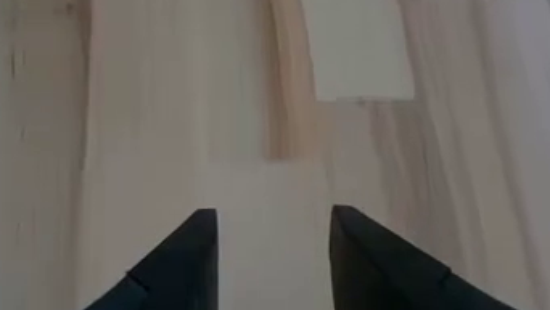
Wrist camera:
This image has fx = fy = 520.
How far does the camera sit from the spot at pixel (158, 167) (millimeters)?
About 196 millimeters.
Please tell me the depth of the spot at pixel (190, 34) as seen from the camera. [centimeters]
About 22.0 centimeters.
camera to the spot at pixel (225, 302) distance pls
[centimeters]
About 18.2 centimeters.
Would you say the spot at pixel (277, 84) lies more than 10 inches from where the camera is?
No.
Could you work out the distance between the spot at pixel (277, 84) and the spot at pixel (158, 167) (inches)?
About 2.3 inches.
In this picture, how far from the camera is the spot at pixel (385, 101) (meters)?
About 0.220 meters.
